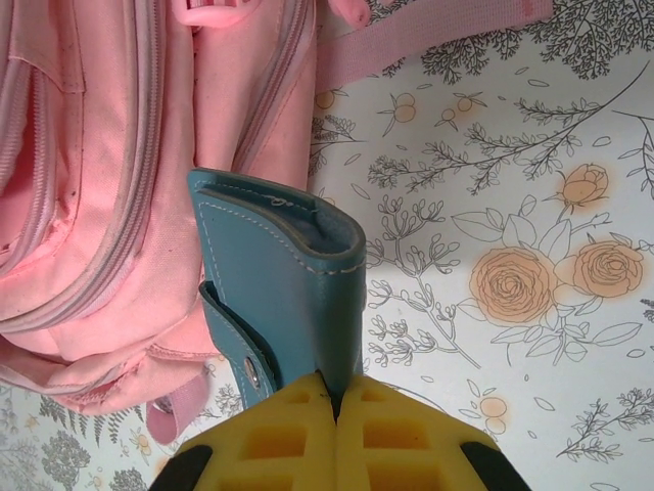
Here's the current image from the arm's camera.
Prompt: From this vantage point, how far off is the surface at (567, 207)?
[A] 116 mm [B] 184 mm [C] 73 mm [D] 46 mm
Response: [B]

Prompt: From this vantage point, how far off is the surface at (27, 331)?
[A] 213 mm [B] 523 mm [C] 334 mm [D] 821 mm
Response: [A]

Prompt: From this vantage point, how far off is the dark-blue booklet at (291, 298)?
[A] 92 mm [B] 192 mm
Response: [A]

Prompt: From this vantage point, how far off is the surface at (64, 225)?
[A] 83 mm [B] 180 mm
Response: [B]

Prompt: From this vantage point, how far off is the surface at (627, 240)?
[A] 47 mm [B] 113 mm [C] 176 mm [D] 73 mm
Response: [C]

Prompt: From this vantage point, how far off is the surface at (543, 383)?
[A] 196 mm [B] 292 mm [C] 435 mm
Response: [A]

